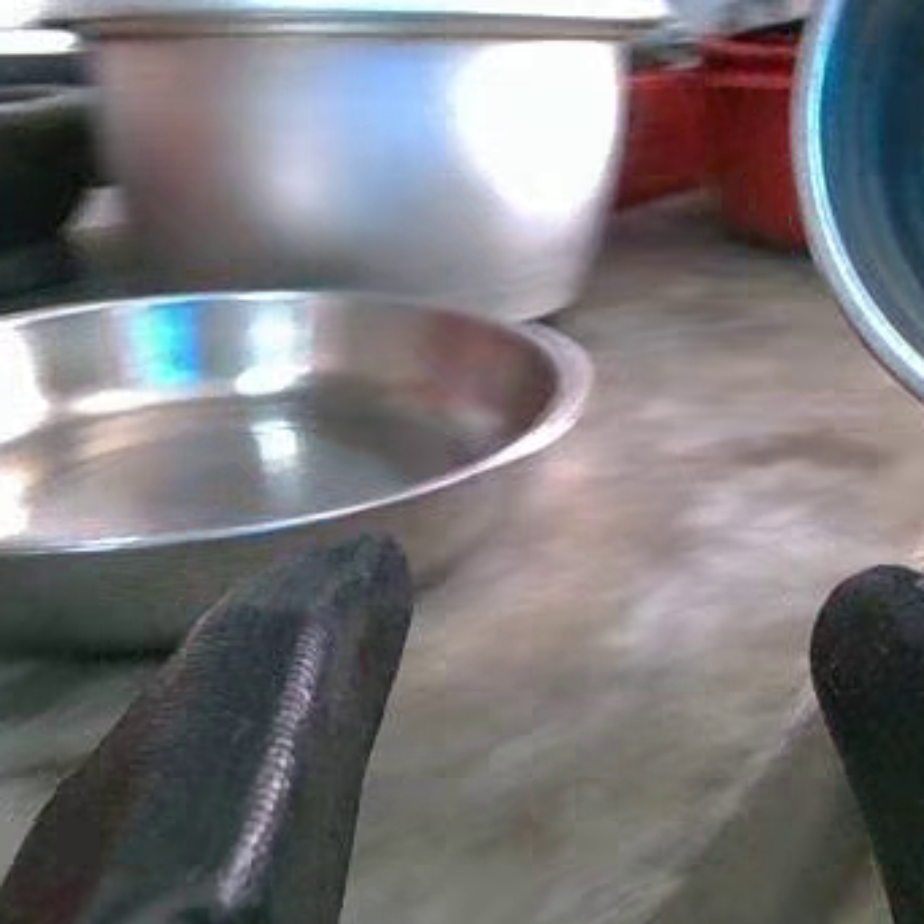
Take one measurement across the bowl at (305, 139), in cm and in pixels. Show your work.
Actual size ≈ 19.8 cm
Opposite edges: (103, 130), (616, 155)
Apparent size = √((616 − 103)² + (155 − 130)²) = 514 px
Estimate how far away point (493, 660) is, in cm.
20.8
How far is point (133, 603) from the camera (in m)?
0.197
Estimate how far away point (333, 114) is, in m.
0.361
